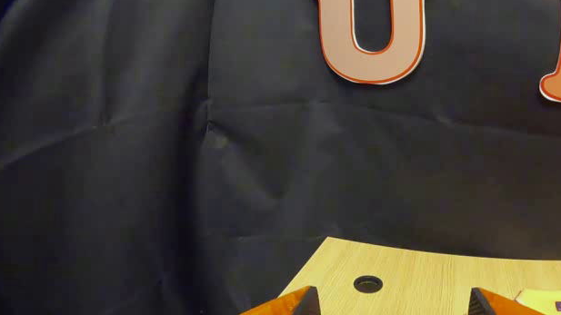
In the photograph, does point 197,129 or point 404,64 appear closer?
point 404,64

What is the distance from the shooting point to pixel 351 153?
1.979ft

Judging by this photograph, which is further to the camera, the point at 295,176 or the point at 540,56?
the point at 295,176

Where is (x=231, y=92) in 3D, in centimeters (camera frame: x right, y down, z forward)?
(-12.0, -16.4, 64.7)

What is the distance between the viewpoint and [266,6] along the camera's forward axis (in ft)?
1.891

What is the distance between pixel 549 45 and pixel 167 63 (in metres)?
0.735

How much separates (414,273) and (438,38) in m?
0.487

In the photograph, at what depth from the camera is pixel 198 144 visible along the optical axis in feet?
2.253

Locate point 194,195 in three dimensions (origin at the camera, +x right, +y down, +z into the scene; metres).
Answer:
(-0.218, 0.099, 0.691)

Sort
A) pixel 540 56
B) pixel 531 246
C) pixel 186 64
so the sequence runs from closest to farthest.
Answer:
pixel 540 56, pixel 531 246, pixel 186 64

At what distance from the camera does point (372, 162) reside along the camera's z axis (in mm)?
581

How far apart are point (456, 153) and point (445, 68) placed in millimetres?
186

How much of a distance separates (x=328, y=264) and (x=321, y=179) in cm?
21.2

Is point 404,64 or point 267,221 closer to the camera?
point 404,64

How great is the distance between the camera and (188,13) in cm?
58.2

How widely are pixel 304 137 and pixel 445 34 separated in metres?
0.366

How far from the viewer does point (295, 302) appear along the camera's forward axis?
128 millimetres

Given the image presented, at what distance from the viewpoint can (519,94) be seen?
1.154 feet

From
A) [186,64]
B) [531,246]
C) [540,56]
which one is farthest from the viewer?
[186,64]

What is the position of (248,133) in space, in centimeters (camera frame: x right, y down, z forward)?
(-7.4, -5.9, 65.8)

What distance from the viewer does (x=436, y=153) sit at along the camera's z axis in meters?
0.489

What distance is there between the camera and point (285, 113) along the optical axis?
0.623m

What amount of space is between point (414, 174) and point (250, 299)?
23.82 inches
